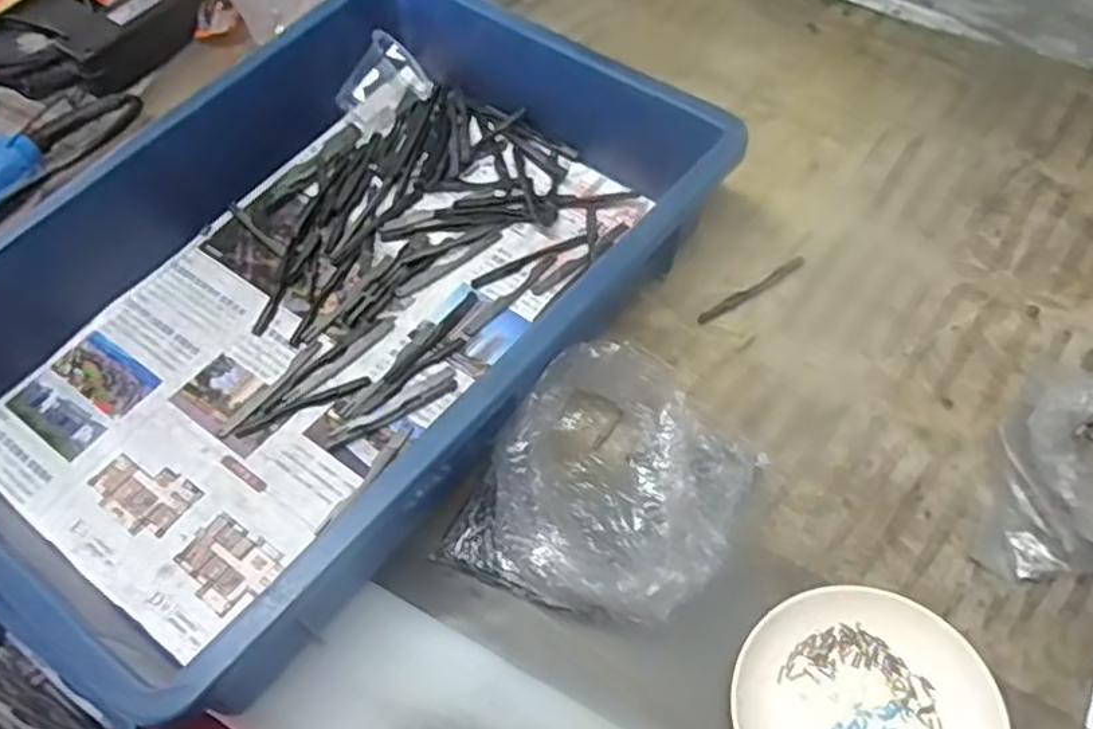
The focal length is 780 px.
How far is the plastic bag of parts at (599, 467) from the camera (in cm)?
40.2
